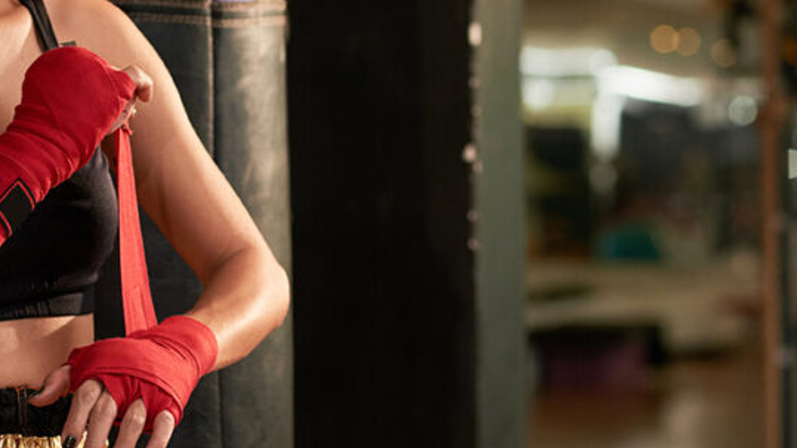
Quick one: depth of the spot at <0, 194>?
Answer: 7 ft
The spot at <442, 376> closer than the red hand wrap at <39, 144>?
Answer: no
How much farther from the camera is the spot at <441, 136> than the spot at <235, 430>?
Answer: 2 ft
